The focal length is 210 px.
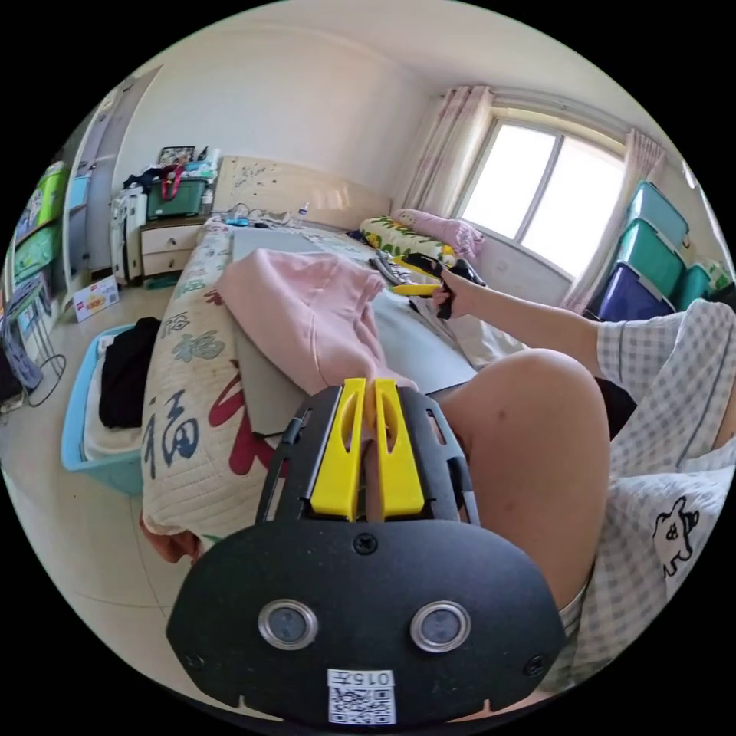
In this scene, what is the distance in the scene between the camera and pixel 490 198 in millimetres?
1629

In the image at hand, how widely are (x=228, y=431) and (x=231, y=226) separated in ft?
5.50

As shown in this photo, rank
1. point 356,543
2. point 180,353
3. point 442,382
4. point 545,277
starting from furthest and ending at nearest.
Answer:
point 545,277 → point 442,382 → point 180,353 → point 356,543

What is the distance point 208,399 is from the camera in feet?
0.66

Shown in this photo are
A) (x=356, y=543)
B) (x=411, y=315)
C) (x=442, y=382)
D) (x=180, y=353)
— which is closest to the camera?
(x=356, y=543)

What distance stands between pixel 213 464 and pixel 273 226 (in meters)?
1.94

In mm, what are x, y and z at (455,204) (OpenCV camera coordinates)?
(934, -1926, 1868)

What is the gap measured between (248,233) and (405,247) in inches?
46.07

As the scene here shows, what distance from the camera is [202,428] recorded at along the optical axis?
17.6cm

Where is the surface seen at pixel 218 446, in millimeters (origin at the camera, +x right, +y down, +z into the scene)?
(-151, 70, 171)

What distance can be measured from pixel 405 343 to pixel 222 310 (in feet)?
1.21

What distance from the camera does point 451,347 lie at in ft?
1.71

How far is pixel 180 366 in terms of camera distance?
0.22 meters

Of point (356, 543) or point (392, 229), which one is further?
point (392, 229)

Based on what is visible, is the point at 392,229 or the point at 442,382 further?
the point at 392,229

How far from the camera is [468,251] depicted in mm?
1577

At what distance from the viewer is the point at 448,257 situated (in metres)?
1.51

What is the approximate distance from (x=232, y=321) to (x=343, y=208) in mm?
2578

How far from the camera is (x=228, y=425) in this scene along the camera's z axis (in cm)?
19.2

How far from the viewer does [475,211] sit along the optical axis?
1.82 metres

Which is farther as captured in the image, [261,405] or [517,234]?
[517,234]

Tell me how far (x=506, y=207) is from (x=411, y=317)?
224.2cm

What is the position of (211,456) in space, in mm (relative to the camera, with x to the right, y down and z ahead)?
(-153, 78, 161)
